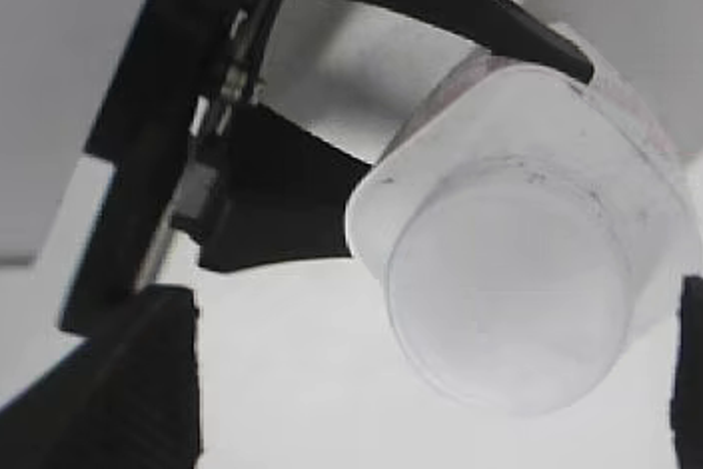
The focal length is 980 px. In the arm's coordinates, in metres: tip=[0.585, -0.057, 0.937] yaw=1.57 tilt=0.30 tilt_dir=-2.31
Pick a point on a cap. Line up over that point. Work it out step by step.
Cap: pixel (508, 284)
Where the gripper would land: (487, 251)
Offset right in the image ~ 0.004 m
Offset up in the image ~ -0.005 m
Image right, in the arm's axes = (cos(yaw), sin(yaw)) = (cos(1.57), sin(1.57)) = (0.001, 1.000)
Image up, in the arm's axes = (-sin(yaw), cos(yaw)) = (-1.000, 0.001)
Move = offset right * image right + offset up * image up = 0.004 * (0.001, 1.000) + (-0.005) * (-1.000, 0.001) = (0.005, 0.004) m
New position = tip + move = (0.585, -0.057) + (0.005, 0.004) = (0.590, -0.053) m
Length of the move = sqrt(0.005**2 + 0.004**2) = 0.006 m
Lined up before moving (within 0.02 m)? 0.006 < 0.02, so yes
